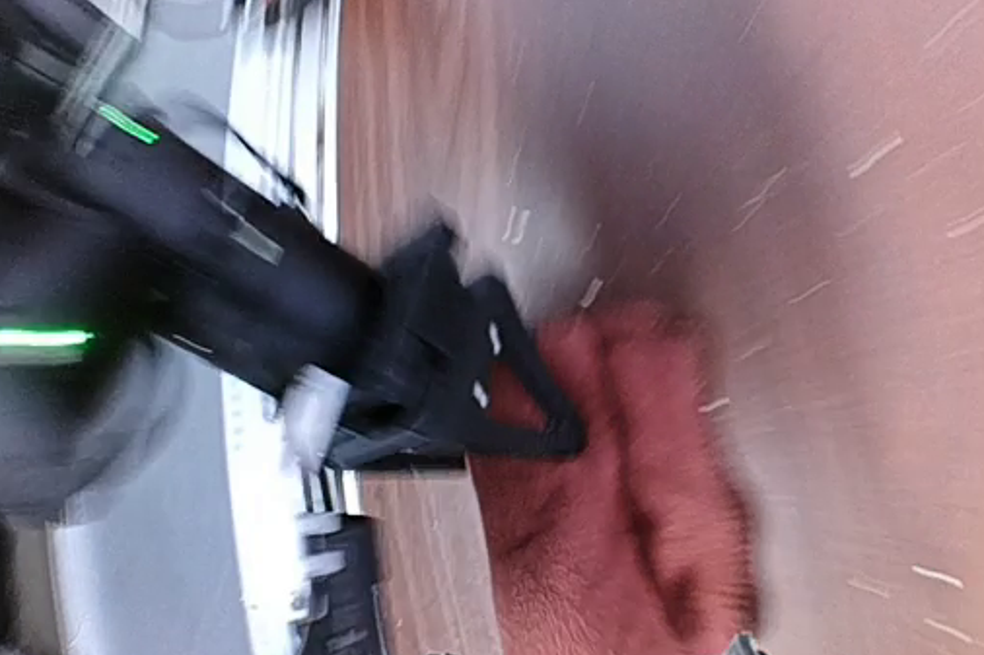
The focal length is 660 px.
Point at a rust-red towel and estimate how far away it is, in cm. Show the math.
Pixel: (619, 547)
Edge pixels: (485, 526), (726, 478)
Size in pixels = sqrt((726 - 485)^2 + (526 - 478)^2) = 246 px
Real size ≈ 9.2 cm
Depth = focal length * real size / size in pixels = 660 * 9.2 / 246 = 24.7 cm
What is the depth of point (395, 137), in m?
0.349
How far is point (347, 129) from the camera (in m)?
0.372
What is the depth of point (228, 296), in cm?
16.3
